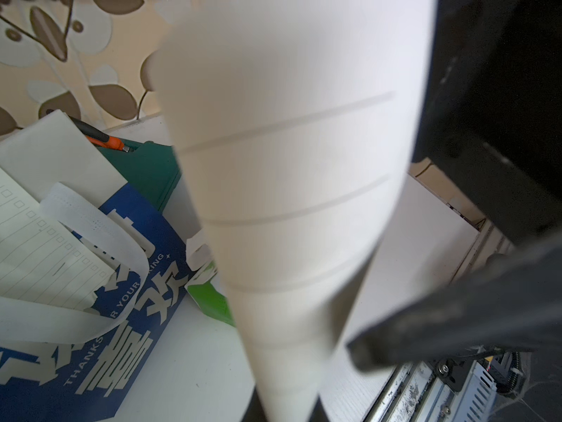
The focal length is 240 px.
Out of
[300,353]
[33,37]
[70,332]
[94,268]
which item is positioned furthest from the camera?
[33,37]

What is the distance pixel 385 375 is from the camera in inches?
14.22

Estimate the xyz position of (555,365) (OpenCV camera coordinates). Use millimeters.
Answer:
(480, 253, 400)

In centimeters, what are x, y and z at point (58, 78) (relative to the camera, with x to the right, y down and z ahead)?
(-42.1, -23.6, 45.6)

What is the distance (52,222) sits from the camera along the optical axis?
203 millimetres

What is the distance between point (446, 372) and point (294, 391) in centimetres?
44.2

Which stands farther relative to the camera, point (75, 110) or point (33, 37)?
point (75, 110)

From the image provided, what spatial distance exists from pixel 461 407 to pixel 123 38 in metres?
0.852

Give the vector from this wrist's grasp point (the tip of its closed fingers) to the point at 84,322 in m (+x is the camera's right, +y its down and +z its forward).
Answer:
(-0.186, 0.047, 0.128)

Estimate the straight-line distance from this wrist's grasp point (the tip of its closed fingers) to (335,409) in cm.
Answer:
32.6

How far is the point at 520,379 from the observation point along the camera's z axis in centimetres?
38.1

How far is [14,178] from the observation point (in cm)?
18.0

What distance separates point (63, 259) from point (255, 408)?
0.245 metres

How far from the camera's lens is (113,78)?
511 millimetres

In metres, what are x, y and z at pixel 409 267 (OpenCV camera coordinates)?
(0.260, 0.107, 0.469)

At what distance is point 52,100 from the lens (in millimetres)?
469

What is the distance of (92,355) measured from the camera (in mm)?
242

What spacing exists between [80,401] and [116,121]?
534 millimetres

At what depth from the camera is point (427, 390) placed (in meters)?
0.358

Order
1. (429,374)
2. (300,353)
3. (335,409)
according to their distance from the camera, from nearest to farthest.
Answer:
(300,353), (335,409), (429,374)

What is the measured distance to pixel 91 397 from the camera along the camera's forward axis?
249 mm

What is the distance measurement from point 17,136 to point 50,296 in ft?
0.413

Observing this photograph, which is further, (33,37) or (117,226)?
(33,37)

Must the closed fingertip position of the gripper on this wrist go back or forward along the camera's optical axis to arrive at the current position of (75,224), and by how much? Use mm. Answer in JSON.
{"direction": "forward", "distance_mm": 112}

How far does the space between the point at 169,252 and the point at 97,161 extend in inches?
5.06

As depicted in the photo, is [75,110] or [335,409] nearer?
[335,409]

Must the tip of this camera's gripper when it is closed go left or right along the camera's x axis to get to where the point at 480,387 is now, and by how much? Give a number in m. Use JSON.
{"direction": "right", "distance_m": 0.317}
